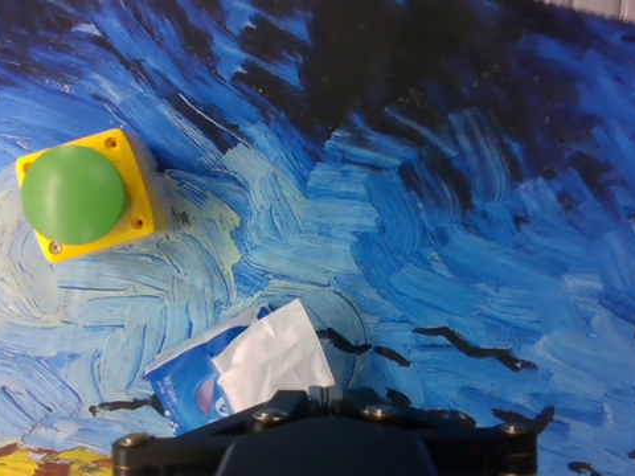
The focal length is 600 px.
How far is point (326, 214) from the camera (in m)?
0.441
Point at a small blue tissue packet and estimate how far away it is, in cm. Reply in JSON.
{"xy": [254, 356], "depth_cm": 38.9}
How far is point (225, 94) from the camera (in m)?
0.438
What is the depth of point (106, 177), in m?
0.352
